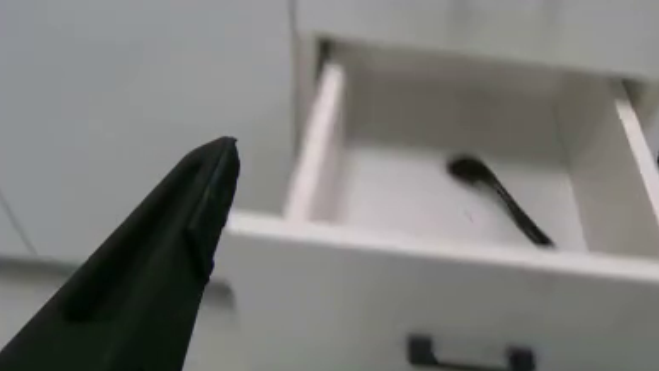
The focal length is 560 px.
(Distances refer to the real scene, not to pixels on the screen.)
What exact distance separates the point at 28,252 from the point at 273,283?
1.955 feet

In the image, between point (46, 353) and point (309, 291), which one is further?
point (309, 291)

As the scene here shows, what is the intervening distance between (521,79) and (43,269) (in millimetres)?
803

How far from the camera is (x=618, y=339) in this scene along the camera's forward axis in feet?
1.247

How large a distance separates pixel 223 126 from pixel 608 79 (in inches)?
16.70

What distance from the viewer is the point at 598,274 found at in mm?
328

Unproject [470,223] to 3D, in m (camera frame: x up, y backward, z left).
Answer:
(-0.042, -0.595, -0.158)

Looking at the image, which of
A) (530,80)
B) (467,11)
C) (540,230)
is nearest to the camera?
(467,11)

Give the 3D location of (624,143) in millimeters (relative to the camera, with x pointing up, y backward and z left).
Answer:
(42, -509, -292)

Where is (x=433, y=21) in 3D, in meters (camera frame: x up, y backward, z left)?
(0.152, -0.499, -0.097)

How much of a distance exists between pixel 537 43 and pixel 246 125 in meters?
0.316

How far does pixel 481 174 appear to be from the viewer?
0.629 meters

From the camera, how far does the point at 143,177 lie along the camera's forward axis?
2.295ft

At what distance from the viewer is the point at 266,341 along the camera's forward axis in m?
0.428

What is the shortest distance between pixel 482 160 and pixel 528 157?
0.062 meters

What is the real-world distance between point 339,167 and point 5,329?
1.985 ft

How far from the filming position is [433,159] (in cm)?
66.0

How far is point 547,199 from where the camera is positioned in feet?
2.026

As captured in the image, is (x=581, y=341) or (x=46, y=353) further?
(x=581, y=341)

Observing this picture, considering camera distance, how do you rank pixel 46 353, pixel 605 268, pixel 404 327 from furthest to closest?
pixel 404 327 > pixel 605 268 > pixel 46 353

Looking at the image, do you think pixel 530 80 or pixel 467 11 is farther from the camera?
pixel 530 80

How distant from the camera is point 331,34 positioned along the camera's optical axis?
52.6 cm

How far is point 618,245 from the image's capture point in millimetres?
501
